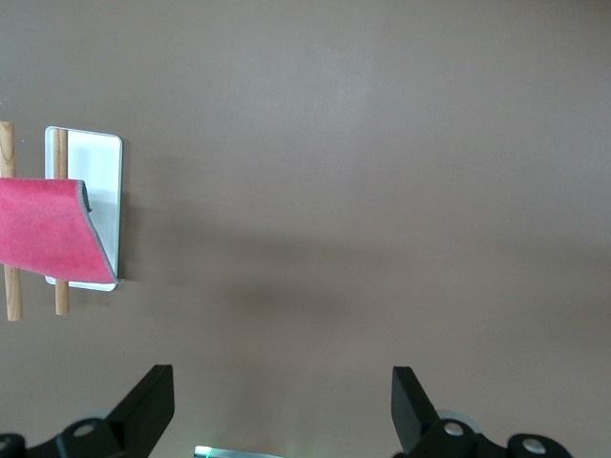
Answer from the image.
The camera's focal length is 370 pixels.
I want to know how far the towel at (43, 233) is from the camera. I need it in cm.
approximately 43.4 centimeters
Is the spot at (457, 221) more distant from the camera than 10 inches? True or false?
true
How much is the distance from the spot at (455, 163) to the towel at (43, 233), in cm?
approximately 55.6 centimeters
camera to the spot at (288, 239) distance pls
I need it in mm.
approximately 573 millimeters
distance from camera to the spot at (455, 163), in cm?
approximately 55.1 centimeters
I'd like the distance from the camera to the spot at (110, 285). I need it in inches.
approximately 22.9 inches
